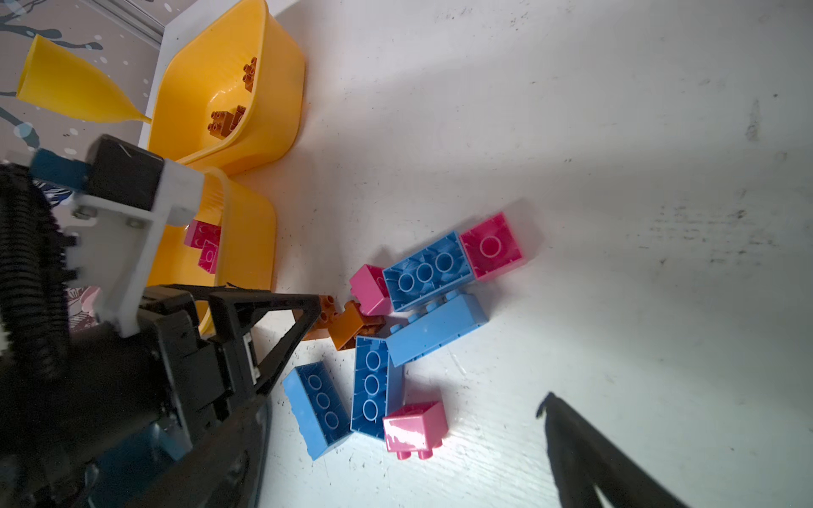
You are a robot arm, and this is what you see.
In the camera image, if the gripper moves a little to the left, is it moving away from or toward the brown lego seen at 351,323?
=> toward
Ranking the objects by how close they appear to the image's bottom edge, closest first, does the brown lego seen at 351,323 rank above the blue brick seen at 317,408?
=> no
